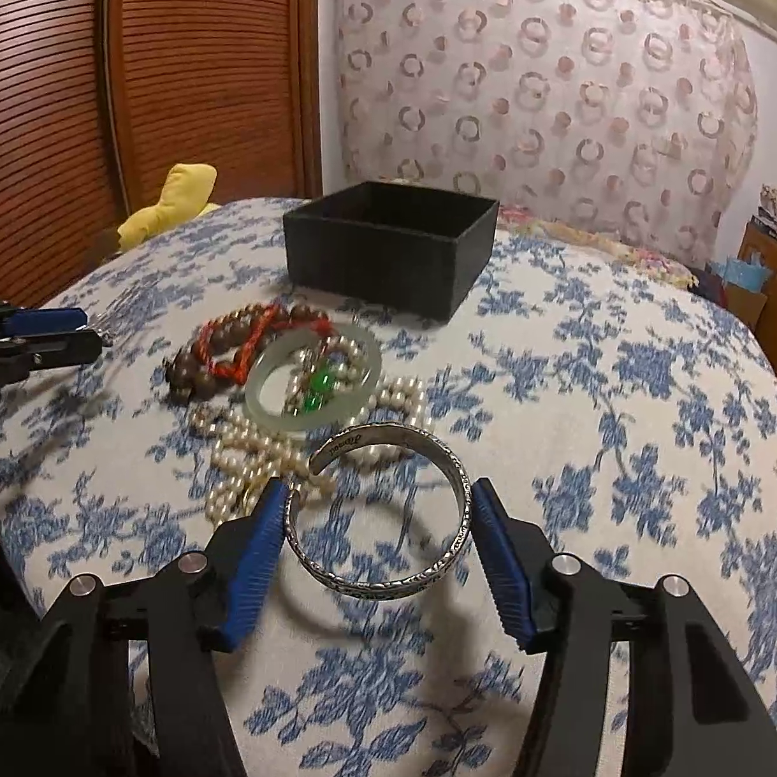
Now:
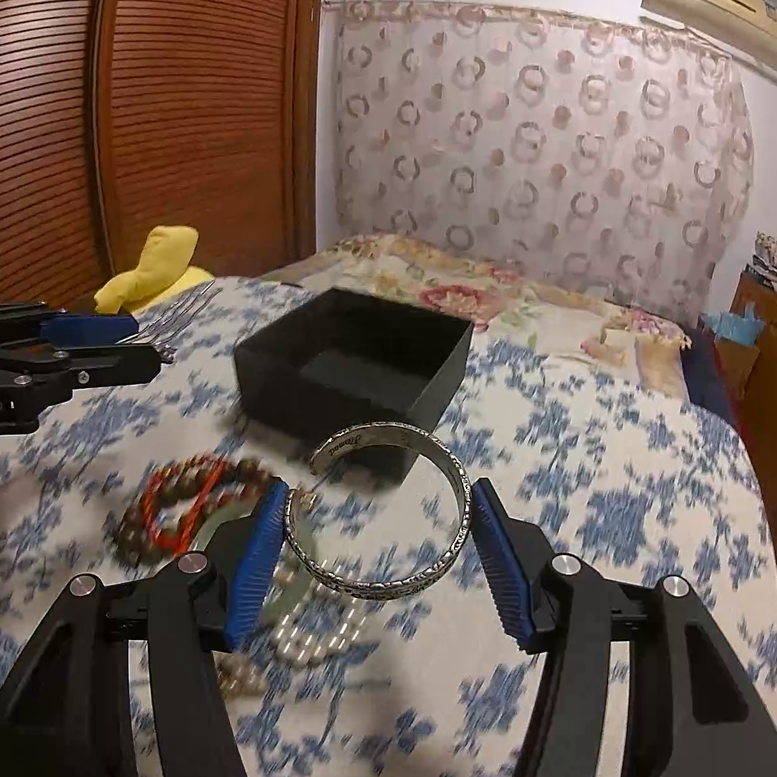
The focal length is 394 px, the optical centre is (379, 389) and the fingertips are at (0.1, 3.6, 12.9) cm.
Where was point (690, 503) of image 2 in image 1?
[710, 364]
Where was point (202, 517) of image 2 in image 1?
[259, 349]
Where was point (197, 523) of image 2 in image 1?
[254, 353]
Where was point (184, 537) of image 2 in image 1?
[242, 366]
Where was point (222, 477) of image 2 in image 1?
[276, 318]
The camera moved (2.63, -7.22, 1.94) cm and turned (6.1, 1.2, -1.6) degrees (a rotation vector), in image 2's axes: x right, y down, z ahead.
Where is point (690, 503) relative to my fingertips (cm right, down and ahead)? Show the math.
In image 1: (710, 364)
Lens distortion: too large to triangulate
Depth by eye ≈ 21.4 cm
Right of the camera ≈ 23.0 cm
Down from the camera ≈ 8.4 cm
Offset = (right, down, depth) - fingertips = (23.0, 8.4, 21.4) - (0.1, 3.6, 12.9) = (22.9, 4.8, 8.5) cm
Would closing now pinch that exact spot? no
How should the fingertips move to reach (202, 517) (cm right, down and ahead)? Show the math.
In image 1: (259, 349)
Lens distortion: too large to triangulate
Depth by eye ≈ 19.2 cm
Right of the camera ≈ -9.7 cm
Down from the camera ≈ 7.0 cm
Offset = (right, down, depth) - fingertips = (-9.7, 7.0, 19.2) - (0.1, 3.6, 12.9) = (-9.8, 3.4, 6.3) cm
Would closing now pinch that exact spot? no
